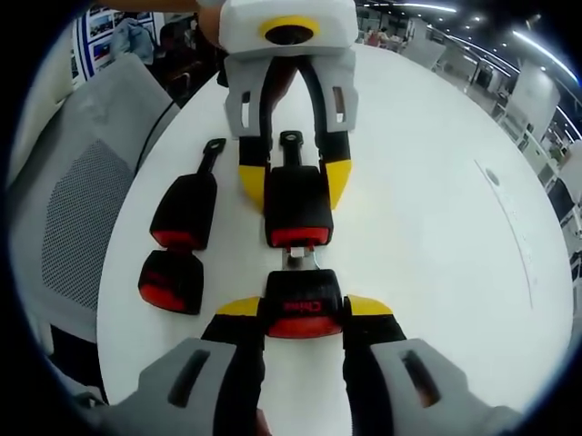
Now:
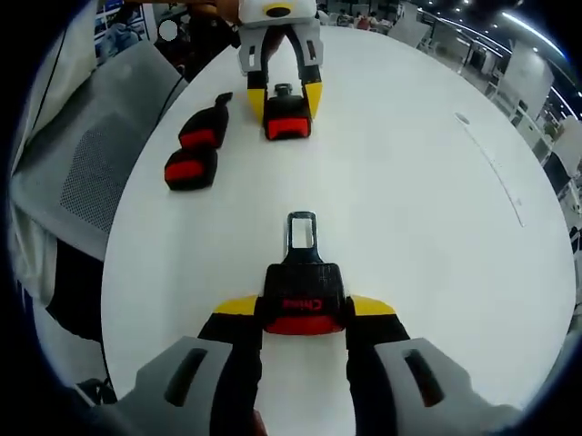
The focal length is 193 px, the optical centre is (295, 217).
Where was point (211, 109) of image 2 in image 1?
[194, 175]
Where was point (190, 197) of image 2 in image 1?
[179, 317]
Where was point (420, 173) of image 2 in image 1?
[455, 281]
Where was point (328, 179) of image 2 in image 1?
hidden
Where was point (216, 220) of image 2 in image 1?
hidden
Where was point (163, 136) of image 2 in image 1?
[143, 194]
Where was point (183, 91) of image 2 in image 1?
[174, 118]
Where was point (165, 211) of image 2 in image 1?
[152, 325]
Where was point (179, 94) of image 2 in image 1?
[170, 123]
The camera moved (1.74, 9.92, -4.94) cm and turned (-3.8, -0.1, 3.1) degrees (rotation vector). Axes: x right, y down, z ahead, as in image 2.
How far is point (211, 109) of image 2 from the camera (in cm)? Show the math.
In image 1: (194, 175)
Lens distortion: too large to triangulate
Depth by eye ≈ 20.4 cm
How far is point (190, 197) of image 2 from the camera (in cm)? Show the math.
In image 1: (179, 317)
Lens distortion: too large to triangulate
Depth by eye ≈ 17.5 cm
